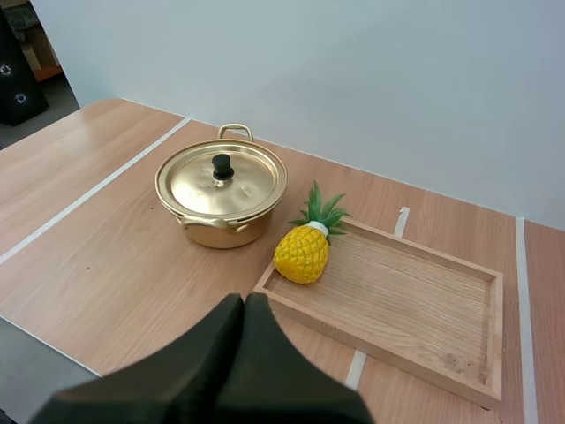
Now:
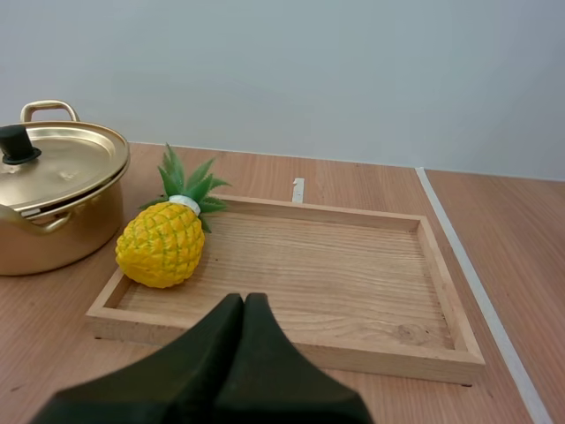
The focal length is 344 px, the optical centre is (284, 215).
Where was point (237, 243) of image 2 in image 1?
[348, 258]
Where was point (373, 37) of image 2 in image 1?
[503, 107]
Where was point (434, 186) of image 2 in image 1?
[527, 241]
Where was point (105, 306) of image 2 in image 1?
[263, 286]
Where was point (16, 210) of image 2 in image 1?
[225, 220]
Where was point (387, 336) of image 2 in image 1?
[437, 358]
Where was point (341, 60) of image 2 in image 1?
[467, 120]
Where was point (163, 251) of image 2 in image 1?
[304, 265]
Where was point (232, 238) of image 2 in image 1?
[345, 254]
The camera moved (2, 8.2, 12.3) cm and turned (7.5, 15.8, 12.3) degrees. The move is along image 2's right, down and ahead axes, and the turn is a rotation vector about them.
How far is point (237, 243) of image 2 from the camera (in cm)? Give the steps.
In image 1: (348, 258)
Lens distortion: small
With the camera's turn undone = (348, 258) rotated by (-7.5, -15.8, -12.3) degrees = (266, 299)
Disparity in y = 299 - 243 = 56 px
Pixels from centre = 299 - 215 = 84 px
Depth = (focal length · move down - pixels from centre · move ahead) / disparity = (344 · 8.2 - 84 · 12.3) / 56 = (2820.8 - 1033.2) / 56 = 1787.6 / 56 = 31.9 cm
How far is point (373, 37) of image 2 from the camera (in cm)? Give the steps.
In image 1: (503, 107)
Lens distortion: small
With the camera's turn undone = (503, 107) rotated by (-7.5, -15.8, -12.3) degrees = (364, 136)
Disparity in y = 136 - 37 = 99 px
Pixels from centre = 136 - 215 = -79 px
Depth = (focal length · move down - pixels from centre · move ahead) / disparity = (344 · 8.2 - (-79) · 12.3) / 99 = (2820.8 - (-971.7)) / 99 = 3792.5 / 99 = 38.3 cm
